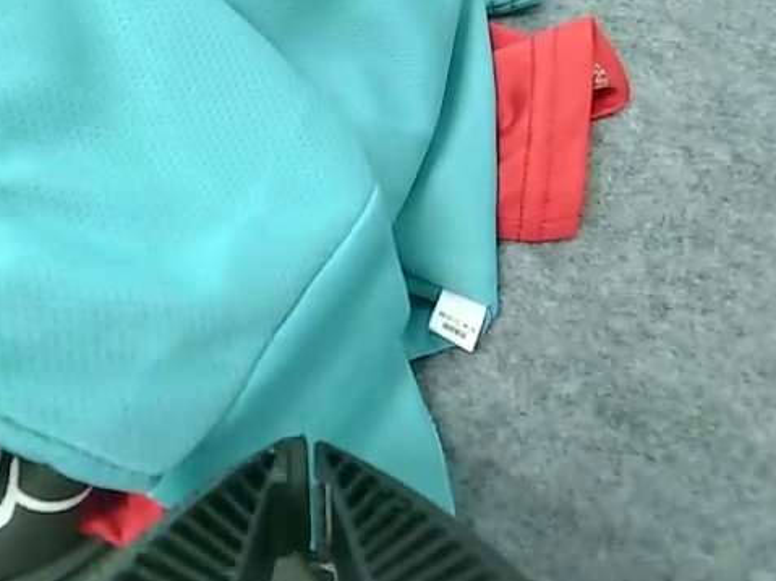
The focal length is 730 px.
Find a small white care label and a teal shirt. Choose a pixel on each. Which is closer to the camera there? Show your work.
Small white care label: pixel (457, 318), depth ~ 19.3 cm
Teal shirt: pixel (151, 186), depth ~ 12.0 cm
Comparison: 12.0 < 19.3
Closer to the camera: teal shirt
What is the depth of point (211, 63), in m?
0.13
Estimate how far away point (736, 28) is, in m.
0.26
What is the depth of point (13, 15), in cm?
11.4
